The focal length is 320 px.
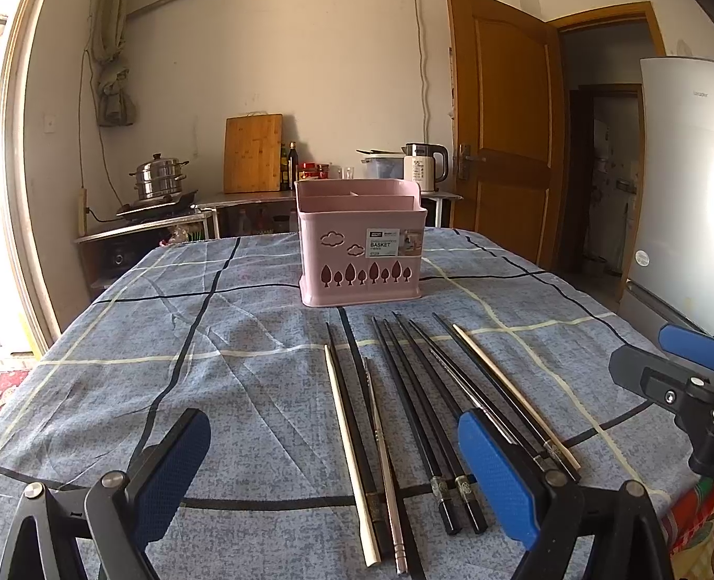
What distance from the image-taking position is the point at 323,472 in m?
0.165

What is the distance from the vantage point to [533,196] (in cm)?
161.1

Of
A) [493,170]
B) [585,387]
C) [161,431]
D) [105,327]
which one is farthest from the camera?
[493,170]

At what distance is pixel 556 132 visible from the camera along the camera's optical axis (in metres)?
1.475

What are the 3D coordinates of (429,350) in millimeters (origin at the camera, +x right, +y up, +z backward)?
(68, -56, -290)

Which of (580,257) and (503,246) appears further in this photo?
(580,257)

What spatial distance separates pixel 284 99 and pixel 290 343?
5.539 ft

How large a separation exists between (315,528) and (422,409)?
117 millimetres

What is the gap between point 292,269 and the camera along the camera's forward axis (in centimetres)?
47.2

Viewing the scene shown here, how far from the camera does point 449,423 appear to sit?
8.08 inches

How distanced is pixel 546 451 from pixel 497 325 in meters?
0.176

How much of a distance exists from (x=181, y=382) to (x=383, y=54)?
1.960 meters

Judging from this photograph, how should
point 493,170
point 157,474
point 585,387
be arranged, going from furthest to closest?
1. point 493,170
2. point 585,387
3. point 157,474

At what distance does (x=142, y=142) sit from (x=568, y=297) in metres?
2.019

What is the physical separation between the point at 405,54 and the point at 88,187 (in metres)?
1.884

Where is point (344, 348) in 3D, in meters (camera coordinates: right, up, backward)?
(-0.011, -0.054, -0.291)

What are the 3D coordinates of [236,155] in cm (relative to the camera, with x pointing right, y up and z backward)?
(-63.1, 73.6, -153.9)

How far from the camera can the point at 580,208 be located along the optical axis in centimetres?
263.8

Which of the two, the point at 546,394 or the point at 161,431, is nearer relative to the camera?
the point at 161,431

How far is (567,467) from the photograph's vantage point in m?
0.153

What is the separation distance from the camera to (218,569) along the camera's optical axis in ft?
0.325

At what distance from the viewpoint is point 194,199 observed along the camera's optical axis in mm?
1540

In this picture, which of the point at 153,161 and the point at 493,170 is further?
the point at 493,170
